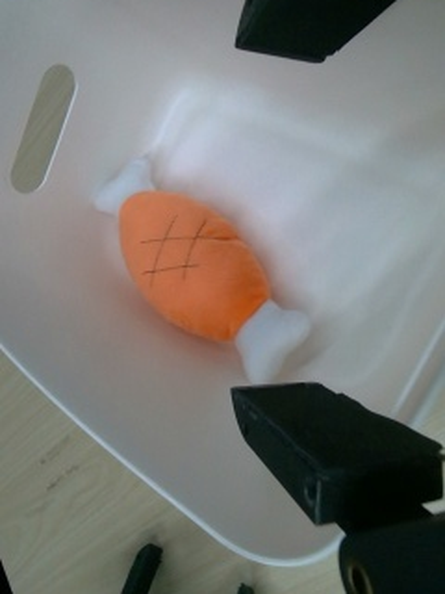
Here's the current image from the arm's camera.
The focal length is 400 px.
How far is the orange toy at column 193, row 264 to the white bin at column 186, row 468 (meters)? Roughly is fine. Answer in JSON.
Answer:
{"estimate_m": 0.12}
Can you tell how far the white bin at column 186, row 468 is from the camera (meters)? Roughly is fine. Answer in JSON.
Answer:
{"estimate_m": 0.17}
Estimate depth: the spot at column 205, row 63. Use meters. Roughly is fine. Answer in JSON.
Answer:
{"estimate_m": 0.28}
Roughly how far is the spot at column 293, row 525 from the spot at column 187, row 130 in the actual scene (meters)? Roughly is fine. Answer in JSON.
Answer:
{"estimate_m": 0.27}
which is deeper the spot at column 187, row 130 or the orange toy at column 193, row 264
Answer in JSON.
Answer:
{"estimate": "spot at column 187, row 130"}
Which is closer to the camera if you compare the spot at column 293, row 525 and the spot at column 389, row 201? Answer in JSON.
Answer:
{"estimate": "spot at column 293, row 525"}
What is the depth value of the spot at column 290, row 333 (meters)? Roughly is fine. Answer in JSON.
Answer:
{"estimate_m": 0.24}
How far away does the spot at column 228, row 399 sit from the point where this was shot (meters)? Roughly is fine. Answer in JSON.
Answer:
{"estimate_m": 0.22}
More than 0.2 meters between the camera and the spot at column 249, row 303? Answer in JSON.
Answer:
{"estimate": true}
